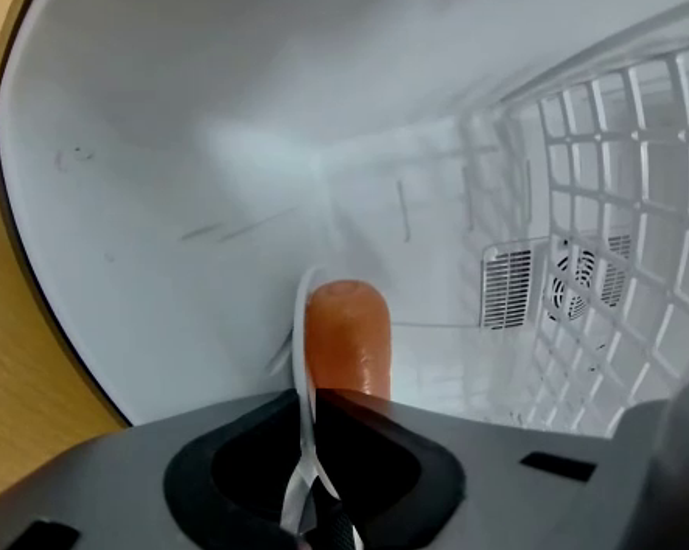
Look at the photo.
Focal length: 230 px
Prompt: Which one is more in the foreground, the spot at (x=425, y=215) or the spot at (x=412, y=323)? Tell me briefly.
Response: The nearer one is the spot at (x=425, y=215).

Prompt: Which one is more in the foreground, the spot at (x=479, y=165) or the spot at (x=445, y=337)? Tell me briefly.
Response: The nearer one is the spot at (x=479, y=165).

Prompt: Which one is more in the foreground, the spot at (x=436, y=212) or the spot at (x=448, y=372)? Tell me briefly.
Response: The nearer one is the spot at (x=436, y=212).

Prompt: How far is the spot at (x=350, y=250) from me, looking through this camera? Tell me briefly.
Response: Its depth is about 225 millimetres.

